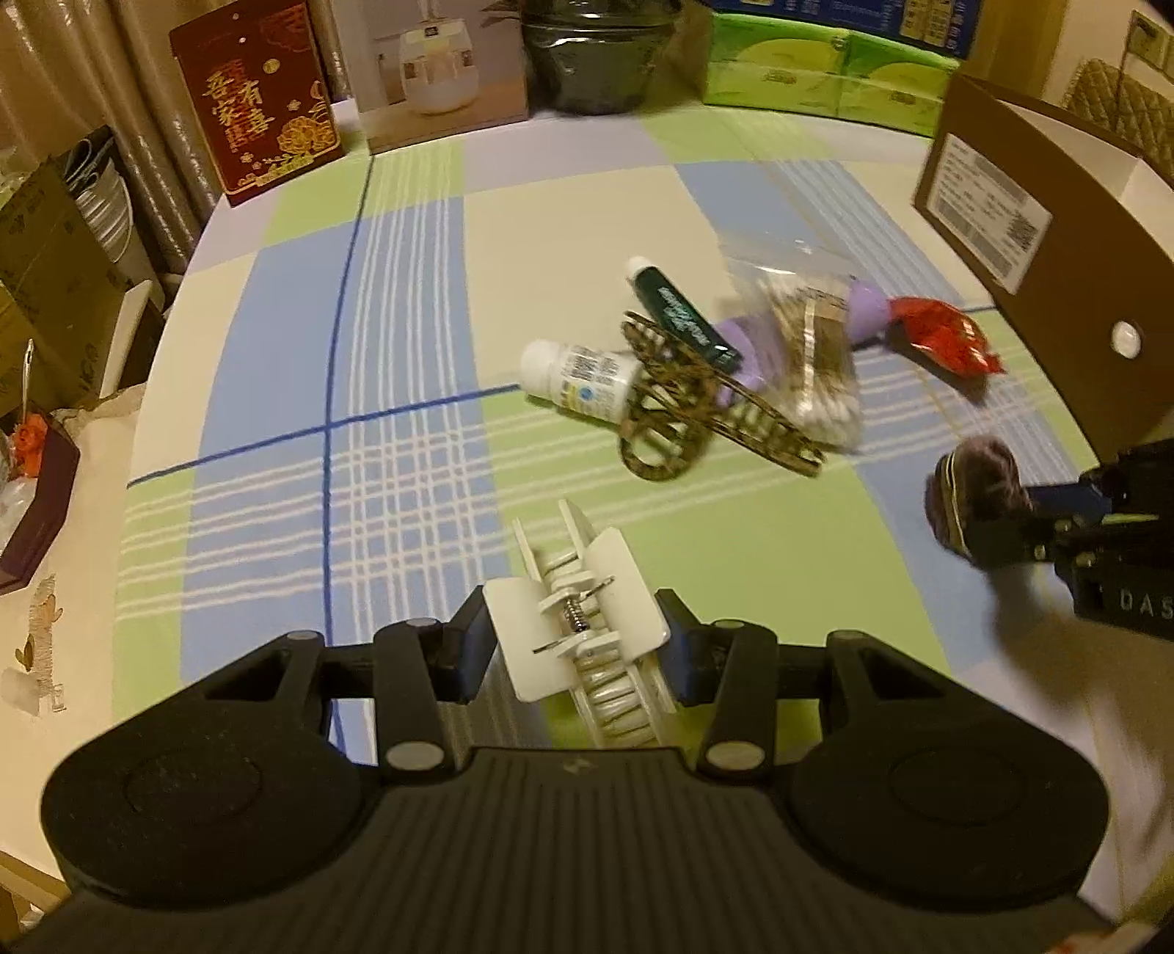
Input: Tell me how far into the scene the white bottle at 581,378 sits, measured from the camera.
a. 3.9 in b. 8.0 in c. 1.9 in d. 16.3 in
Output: b
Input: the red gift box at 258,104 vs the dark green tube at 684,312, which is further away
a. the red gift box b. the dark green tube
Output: a
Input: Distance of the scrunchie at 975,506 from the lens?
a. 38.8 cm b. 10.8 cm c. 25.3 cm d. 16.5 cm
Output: d
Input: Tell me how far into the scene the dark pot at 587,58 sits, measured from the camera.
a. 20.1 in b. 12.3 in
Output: b
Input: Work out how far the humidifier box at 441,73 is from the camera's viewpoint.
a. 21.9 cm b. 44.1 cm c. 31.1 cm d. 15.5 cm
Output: c
